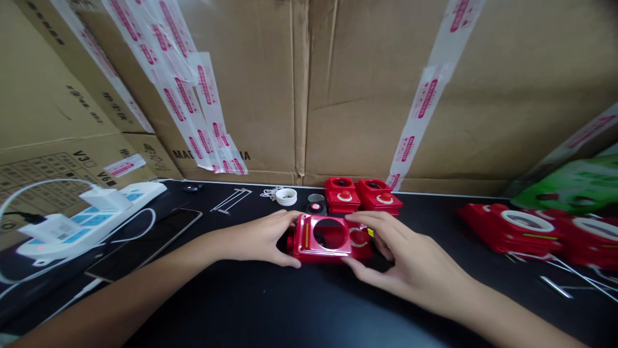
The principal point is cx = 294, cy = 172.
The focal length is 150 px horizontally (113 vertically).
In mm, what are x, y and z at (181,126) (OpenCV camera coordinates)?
(-279, -153, 374)

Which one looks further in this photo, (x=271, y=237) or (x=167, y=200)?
(x=167, y=200)

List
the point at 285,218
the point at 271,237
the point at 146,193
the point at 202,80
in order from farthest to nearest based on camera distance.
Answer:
1. the point at 146,193
2. the point at 202,80
3. the point at 285,218
4. the point at 271,237

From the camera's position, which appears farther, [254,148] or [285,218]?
[254,148]

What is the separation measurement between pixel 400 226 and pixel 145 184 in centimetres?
61.7

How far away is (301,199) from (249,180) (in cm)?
19.0

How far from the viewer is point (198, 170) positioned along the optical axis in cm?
46.6

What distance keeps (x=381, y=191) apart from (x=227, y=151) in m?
0.418

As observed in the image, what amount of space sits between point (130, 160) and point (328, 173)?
56.2 centimetres

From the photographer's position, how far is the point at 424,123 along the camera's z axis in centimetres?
32.0

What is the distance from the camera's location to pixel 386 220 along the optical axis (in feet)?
0.626

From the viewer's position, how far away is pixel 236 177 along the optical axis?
476 millimetres

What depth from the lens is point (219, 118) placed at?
1.153 feet

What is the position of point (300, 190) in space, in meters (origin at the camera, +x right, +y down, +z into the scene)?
(0.017, 0.064, 0.431)

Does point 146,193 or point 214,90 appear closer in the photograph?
point 214,90

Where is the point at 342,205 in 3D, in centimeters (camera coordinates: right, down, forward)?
(10.9, 9.7, 34.5)

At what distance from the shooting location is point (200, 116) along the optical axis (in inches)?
13.81

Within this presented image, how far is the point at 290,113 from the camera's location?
332 millimetres

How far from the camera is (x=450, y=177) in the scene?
0.403 metres

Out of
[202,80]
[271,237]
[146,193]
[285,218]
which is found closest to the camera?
[271,237]

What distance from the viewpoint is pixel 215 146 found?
40.6 centimetres

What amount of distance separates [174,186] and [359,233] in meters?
0.526

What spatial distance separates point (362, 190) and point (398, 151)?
6.01 inches
